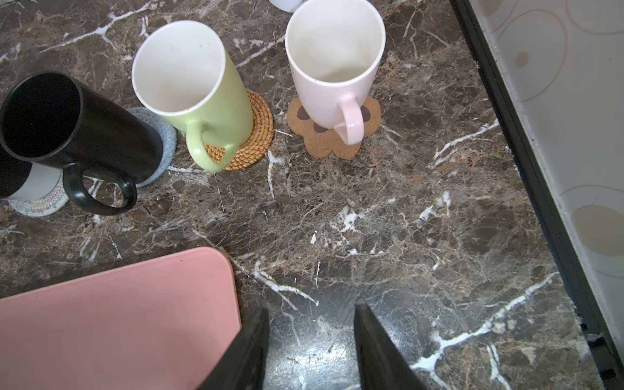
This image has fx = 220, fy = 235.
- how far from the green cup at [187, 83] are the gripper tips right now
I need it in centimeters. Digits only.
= 24.8
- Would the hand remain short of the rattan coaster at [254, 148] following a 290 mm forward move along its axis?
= No.
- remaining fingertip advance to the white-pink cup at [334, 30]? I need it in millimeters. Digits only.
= 186
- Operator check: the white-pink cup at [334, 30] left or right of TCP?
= right
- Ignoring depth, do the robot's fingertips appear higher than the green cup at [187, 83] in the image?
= No.
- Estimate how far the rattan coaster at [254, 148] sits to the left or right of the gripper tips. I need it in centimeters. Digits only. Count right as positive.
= -7.4
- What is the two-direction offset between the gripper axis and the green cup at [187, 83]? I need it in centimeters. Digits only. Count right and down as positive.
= [-13.3, -8.2]
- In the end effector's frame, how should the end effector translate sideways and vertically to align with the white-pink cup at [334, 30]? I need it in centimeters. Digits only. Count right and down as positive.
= [2.0, -12.4]
